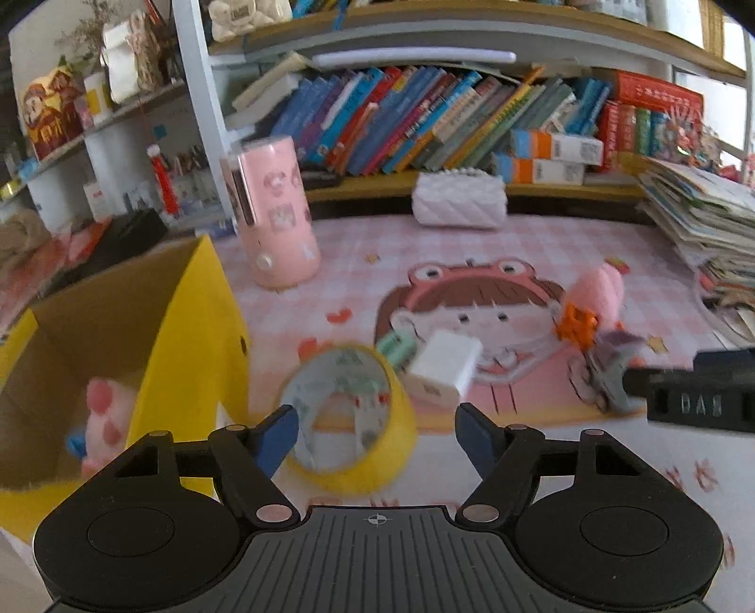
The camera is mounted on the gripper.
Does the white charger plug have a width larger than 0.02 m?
Yes.
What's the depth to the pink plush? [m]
Estimated at 0.171 m.
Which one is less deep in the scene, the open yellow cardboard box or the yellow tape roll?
That would be the open yellow cardboard box.
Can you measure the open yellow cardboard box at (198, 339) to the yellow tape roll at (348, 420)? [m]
It's about 0.119 m.
